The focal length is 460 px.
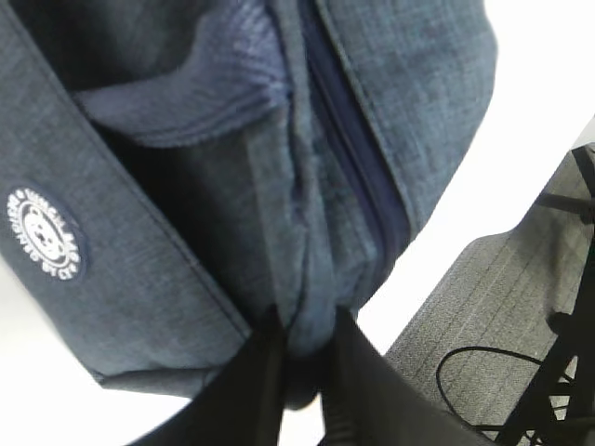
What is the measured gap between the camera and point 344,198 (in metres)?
0.11

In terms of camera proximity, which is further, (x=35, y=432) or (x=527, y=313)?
(x=527, y=313)

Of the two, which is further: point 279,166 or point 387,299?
point 387,299

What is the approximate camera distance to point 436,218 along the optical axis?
1.067 ft

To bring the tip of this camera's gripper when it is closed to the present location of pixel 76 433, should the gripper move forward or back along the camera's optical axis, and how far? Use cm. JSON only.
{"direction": "forward", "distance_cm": 9.7}

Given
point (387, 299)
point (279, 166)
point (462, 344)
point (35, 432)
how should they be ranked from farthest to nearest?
1. point (462, 344)
2. point (387, 299)
3. point (35, 432)
4. point (279, 166)

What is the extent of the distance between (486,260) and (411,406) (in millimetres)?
1318

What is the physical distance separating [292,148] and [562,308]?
152.4 centimetres

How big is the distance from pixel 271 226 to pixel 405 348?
1.11m

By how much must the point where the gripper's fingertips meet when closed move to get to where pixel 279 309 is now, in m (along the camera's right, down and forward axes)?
(-0.007, -0.012, -0.015)

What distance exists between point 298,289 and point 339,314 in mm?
15

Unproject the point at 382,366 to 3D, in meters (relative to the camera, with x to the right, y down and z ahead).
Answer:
(0.016, 0.030, 0.087)

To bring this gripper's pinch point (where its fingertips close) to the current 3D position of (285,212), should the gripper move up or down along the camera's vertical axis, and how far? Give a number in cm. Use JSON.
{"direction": "up", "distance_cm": 3.4}

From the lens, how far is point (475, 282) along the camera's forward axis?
1.25 metres

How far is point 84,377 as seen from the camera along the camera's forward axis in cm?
22.3

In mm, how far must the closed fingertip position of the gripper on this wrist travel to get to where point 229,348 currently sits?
21

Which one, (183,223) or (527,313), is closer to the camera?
(183,223)

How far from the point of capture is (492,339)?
1237mm

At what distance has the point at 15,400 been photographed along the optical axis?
210 mm

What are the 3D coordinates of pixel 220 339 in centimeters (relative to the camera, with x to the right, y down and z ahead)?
(-2.1, 3.6, 12.4)

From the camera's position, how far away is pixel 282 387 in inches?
3.81

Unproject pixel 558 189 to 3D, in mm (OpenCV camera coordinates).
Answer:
(763, -54, 1349)

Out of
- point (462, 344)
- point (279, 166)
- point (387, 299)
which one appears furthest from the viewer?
point (462, 344)

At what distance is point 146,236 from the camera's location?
12.2cm

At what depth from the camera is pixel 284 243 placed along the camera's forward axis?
102 millimetres

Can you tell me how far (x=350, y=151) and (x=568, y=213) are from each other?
158.1 centimetres
